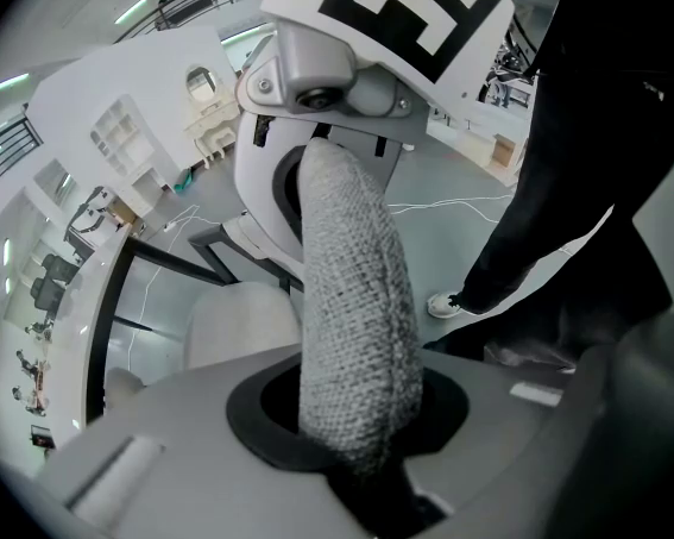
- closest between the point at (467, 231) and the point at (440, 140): The point at (467, 231)
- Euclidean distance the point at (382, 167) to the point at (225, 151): 3713 mm
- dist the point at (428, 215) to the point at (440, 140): 1181 mm
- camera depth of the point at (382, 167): 101 mm
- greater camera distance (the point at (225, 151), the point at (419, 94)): The point at (225, 151)
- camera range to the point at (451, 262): 863 mm
